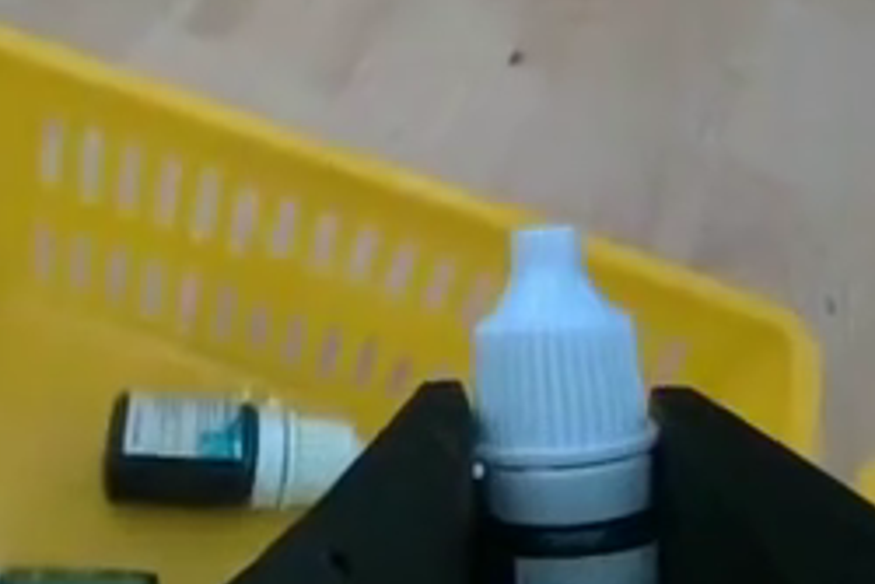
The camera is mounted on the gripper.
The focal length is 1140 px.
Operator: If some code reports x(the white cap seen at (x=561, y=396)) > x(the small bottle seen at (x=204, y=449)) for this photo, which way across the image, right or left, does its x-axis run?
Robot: Right
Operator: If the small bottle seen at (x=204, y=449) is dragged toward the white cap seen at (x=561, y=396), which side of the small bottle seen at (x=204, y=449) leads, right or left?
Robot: Right
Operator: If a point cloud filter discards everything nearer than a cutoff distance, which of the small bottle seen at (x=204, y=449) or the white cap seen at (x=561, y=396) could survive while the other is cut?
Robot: The small bottle
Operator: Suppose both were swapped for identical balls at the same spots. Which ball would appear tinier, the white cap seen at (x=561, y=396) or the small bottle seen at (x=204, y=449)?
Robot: The small bottle
